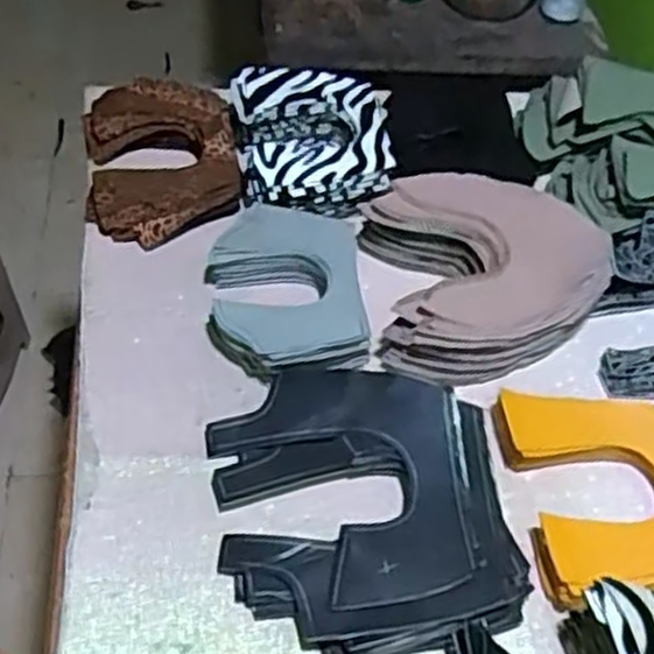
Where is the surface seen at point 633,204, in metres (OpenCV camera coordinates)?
(0.252, -0.101, 0.767)

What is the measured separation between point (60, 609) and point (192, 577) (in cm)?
8.7

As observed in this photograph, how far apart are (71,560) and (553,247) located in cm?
43.7

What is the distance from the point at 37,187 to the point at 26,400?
1.641ft

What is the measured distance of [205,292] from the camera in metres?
0.728

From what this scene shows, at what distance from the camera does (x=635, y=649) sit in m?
0.498

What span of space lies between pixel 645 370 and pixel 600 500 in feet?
0.371

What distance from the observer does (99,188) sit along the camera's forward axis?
0.762m

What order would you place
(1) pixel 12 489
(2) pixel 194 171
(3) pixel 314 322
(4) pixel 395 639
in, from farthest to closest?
(1) pixel 12 489, (2) pixel 194 171, (3) pixel 314 322, (4) pixel 395 639

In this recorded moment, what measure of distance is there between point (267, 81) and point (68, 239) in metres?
1.093

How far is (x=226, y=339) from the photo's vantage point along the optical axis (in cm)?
66.2

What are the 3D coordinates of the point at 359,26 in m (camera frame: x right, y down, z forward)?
(0.033, -0.340, 1.016)

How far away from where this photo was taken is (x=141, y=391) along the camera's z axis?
651 mm

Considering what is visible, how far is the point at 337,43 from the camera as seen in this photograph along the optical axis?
3.213 ft

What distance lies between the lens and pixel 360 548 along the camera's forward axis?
568mm

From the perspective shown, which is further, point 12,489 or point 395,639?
point 12,489

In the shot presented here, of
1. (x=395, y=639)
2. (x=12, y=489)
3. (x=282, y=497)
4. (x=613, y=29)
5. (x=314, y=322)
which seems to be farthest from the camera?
(x=12, y=489)

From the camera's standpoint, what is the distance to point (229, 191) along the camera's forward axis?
0.766m

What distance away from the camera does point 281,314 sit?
0.683m

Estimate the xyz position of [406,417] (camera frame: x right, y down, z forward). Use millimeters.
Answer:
(54, 65, 627)

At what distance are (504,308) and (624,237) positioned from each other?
0.500 feet

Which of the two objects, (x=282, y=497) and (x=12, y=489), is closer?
(x=282, y=497)

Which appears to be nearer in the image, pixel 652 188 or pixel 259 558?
pixel 259 558
